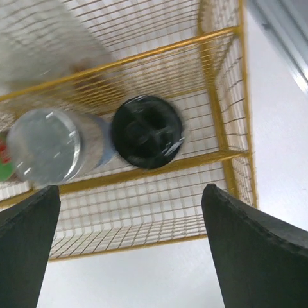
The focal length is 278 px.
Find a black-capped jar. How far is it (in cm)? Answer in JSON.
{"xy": [147, 131], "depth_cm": 22.0}
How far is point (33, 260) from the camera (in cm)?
10.9
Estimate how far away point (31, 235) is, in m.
0.11
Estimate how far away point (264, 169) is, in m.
0.35
